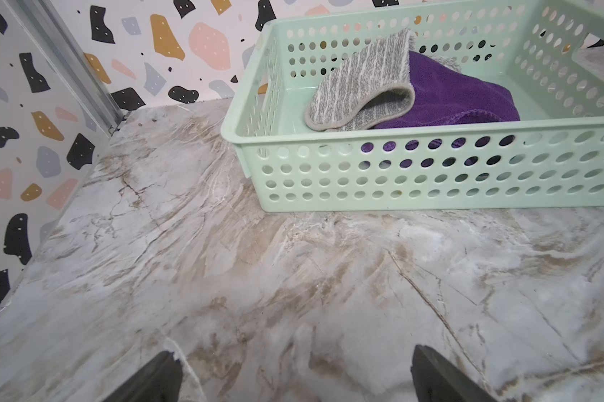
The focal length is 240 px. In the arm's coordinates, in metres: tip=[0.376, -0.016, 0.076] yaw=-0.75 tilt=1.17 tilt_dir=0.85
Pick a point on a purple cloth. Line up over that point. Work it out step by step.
Purple cloth: pixel (455, 99)
Spot straight below the gripper: (306, 385)
Error right in the picture: about 0.170 m
Error up in the picture: about 0.240 m
Picture right, in the arm's axes = (cos(yaw), sin(yaw)) = (cos(-0.75), sin(-0.75)) = (0.732, -0.682)
Picture up, in the arm's axes = (-sin(yaw), cos(yaw)) = (0.682, 0.732)
Move = error right * picture right + error up * picture up = 0.170 * (0.732, -0.682) + 0.240 * (0.682, 0.732) = (0.288, 0.060) m
Target = tip + move = (0.376, -0.016) + (0.288, 0.060) = (0.664, 0.044) m
Length of the move = sqrt(0.288^2 + 0.060^2) = 0.294 m
Lined up already (within 0.02 m)? 0.294 >= 0.02, so no
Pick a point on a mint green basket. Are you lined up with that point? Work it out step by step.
Mint green basket: pixel (565, 157)
Spot straight below the gripper: (306, 385)
Error right in the picture: about 0.174 m
Error up in the picture: about 0.108 m
Picture right, in the arm's axes = (cos(yaw), sin(yaw)) = (cos(-0.75), sin(-0.75)) = (0.732, -0.682)
Picture up, in the arm's axes = (-sin(yaw), cos(yaw)) = (0.682, 0.732)
Move = error right * picture right + error up * picture up = 0.174 * (0.732, -0.682) + 0.108 * (0.682, 0.732) = (0.201, -0.040) m
Target = tip + move = (0.376, -0.016) + (0.201, -0.040) = (0.577, -0.056) m
Length of the move = sqrt(0.201^2 + (-0.040)^2) = 0.205 m
Lined up (within 0.02 m)? 0.205 >= 0.02, so no
